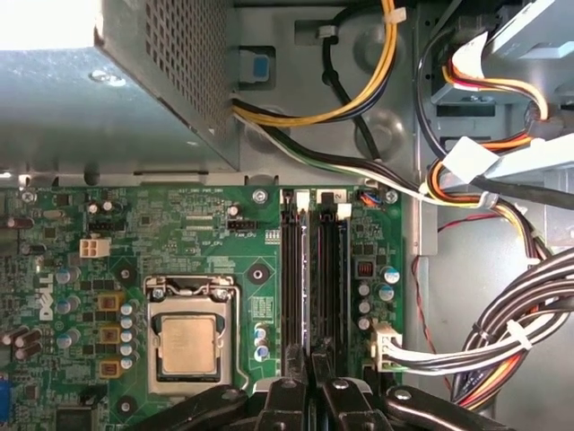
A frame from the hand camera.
What's the camera depth reading for the spot at pixel (236, 201)? Roughly is fine.
Answer:
201 millimetres
Let me know the depth of the white connector near (386, 343). Roughly is fine.
Answer:
175 millimetres
Would you say the grey perforated-metal power supply box near (134, 100) is behind the green motherboard near (206, 224), depth-wise, from the camera's view?
Answer:
No
Depth to the square silver processor near (189, 346), please. Roughly is fine.
Answer:
195 millimetres
Depth estimate for the spot at pixel (541, 285), please. Roughly is fine.
Answer:
141 millimetres
So how far away from us is the spot at pixel (206, 269) in this picture? Roughly is fine.
Answer:
201 millimetres
how far apart the green motherboard near (206, 224) and the spot at pixel (206, 269)
Roughly is fine.
Answer:
26 millimetres
How far does the spot at pixel (216, 330) lie from the point of view of this shot? Roughly is fine.
Answer:
196 millimetres
